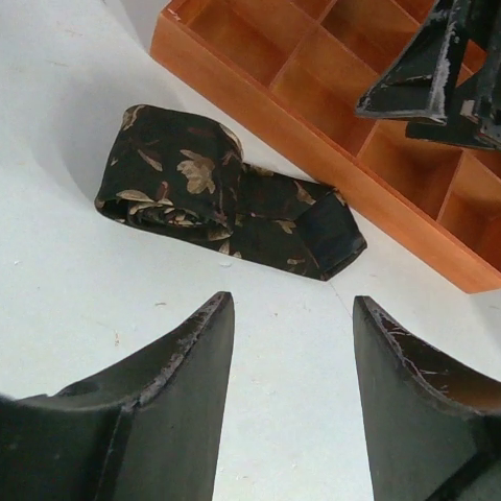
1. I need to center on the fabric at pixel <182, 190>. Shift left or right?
Left
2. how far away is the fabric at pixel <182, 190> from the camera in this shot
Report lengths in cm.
Approx. 25.6 centimeters
